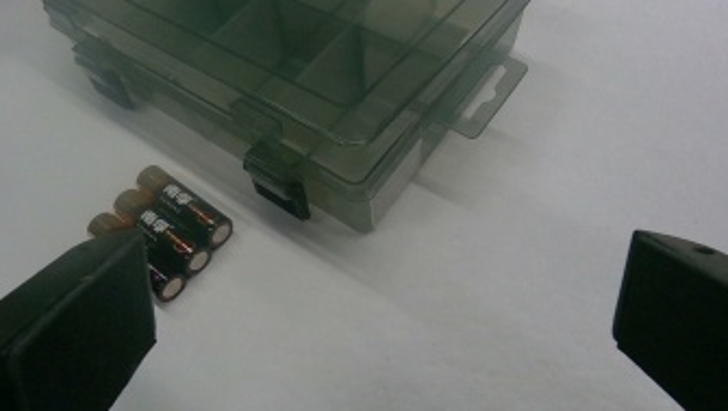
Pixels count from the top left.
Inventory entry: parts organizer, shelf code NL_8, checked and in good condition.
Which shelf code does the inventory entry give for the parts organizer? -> The shelf code given is NL_8.
Estimate the distance between the camera and the batteries at [170, 233]. Use cm. Just the number. -> 19
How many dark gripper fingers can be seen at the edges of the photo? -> Two
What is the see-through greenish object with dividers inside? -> It is a plastic storage box with compartments.
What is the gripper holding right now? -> Nothing
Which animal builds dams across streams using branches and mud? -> Beavers build dams out of branches and mud.
